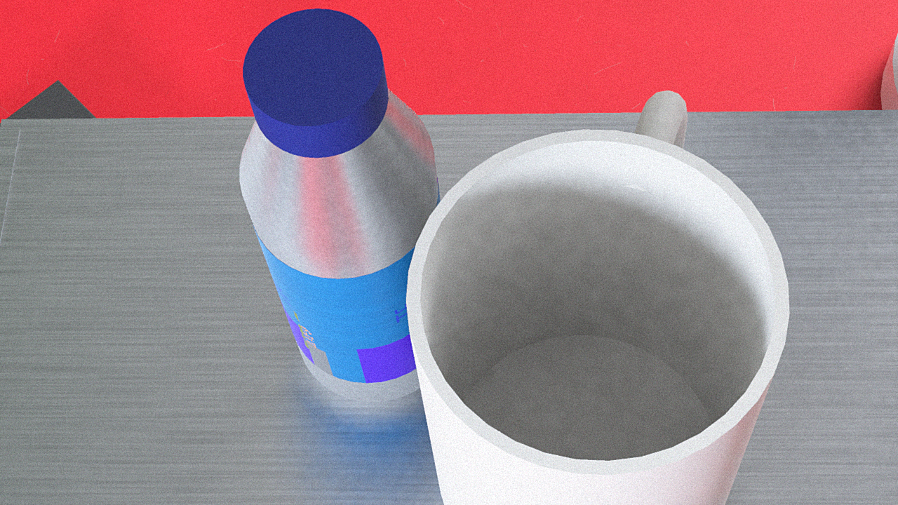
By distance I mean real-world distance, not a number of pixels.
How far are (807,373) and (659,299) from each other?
6.1cm

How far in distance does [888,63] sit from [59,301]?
0.43 m

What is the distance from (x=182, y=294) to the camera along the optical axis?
1.461ft

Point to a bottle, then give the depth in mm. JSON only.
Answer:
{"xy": [337, 197], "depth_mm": 330}

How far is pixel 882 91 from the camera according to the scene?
0.71 m

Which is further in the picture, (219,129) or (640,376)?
(219,129)

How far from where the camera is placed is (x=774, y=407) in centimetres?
41.9

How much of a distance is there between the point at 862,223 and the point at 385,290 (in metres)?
0.16

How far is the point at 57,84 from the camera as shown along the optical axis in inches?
27.09

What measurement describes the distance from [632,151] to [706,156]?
13.0 cm

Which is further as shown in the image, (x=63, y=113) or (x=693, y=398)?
(x=63, y=113)

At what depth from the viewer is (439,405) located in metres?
0.31

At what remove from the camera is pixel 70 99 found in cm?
68.4

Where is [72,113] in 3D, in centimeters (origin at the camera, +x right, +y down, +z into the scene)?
(-17.3, -6.4, 68.0)

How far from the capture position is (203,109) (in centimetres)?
73.8

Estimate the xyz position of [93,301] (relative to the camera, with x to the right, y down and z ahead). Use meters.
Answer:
(-0.107, 0.015, 0.446)

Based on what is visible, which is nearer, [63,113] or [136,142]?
[136,142]

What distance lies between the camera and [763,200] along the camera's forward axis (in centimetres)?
44.9
